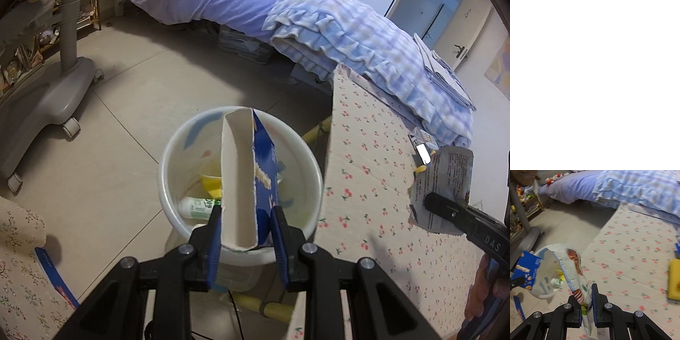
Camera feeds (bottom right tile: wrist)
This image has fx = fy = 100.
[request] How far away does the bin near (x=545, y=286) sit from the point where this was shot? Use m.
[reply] Approximately 0.357 m.
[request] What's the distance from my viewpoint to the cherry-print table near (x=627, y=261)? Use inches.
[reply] Approximately 9.0 in.
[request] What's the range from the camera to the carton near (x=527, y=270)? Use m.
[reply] Approximately 0.205 m.
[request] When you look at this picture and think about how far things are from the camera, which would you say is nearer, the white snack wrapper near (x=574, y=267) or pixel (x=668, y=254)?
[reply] The white snack wrapper near (x=574, y=267).
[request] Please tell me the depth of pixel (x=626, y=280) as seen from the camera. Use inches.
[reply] Approximately 8.0 in.
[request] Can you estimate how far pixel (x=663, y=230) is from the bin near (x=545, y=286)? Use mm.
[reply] Approximately 483 mm.
